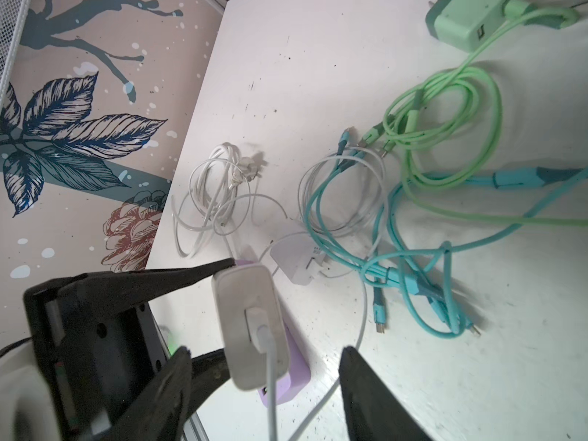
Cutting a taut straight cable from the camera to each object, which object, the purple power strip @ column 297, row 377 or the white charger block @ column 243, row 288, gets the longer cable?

the purple power strip

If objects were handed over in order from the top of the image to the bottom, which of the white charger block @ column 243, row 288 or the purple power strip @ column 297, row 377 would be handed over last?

the purple power strip

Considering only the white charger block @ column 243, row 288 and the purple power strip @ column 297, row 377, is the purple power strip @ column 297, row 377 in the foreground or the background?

the background

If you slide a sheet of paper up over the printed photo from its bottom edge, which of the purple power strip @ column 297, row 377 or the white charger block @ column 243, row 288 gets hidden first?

the purple power strip

